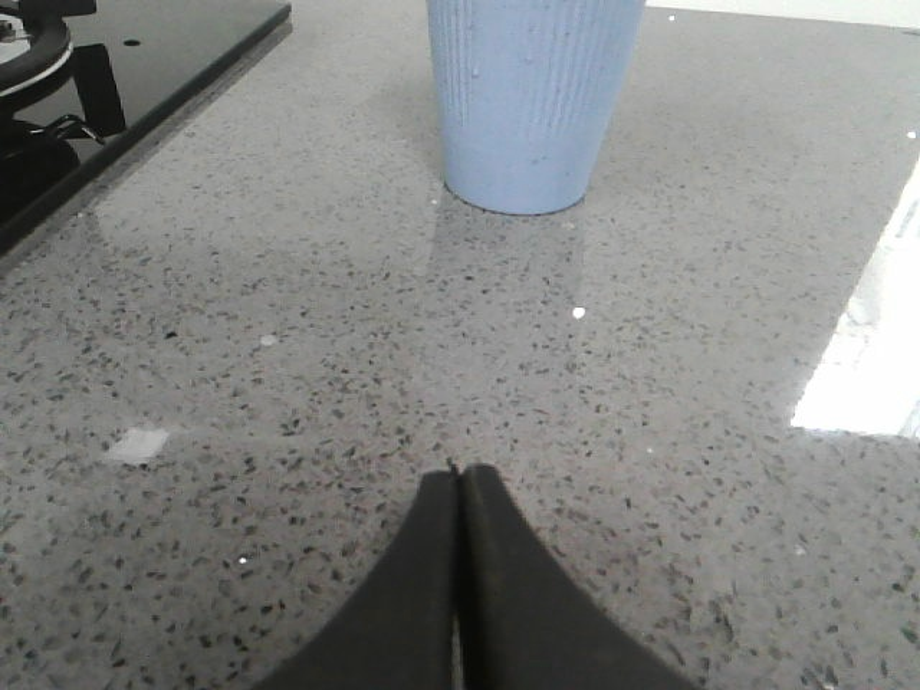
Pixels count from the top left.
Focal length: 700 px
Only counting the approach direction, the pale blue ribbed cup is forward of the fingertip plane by 136 mm.
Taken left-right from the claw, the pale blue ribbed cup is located 22 mm right.
